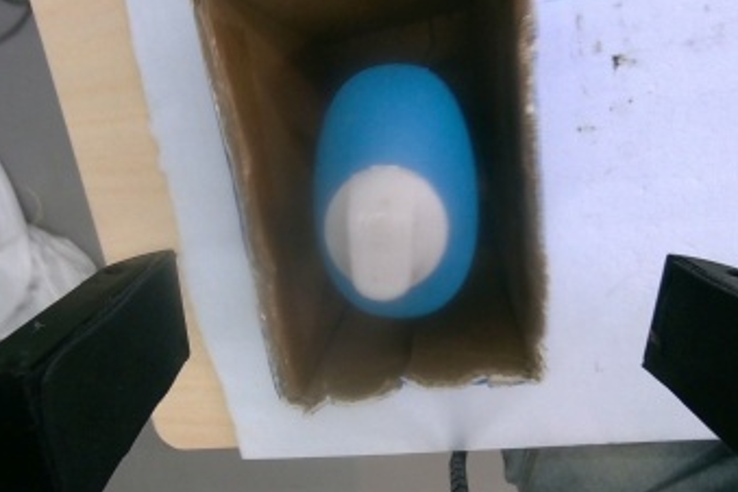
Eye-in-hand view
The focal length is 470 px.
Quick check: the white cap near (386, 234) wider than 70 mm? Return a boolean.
false
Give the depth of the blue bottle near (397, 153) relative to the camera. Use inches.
That's 5.1 in.
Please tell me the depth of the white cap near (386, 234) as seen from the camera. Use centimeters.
Approximately 11.5 cm.
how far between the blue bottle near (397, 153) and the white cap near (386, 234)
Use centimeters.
That's roughly 2.8 cm.
